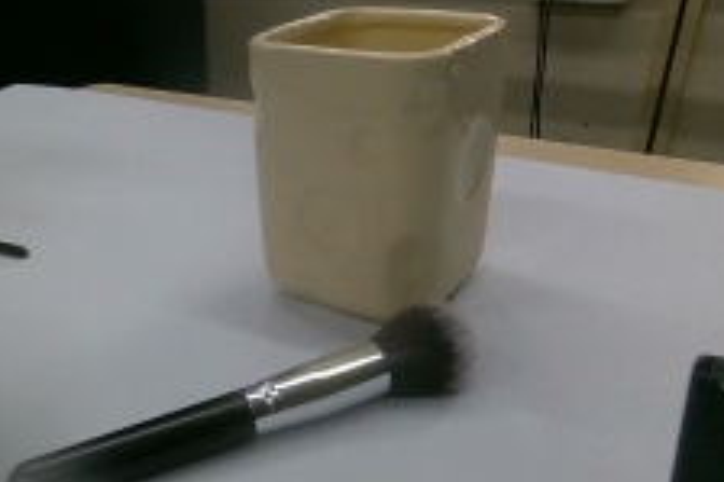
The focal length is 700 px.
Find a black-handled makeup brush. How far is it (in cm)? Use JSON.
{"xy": [408, 363], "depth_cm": 24.3}
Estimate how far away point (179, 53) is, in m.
1.394
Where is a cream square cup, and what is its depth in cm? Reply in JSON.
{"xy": [376, 79], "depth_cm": 23.4}
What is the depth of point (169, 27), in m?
1.350
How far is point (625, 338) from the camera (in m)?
0.272
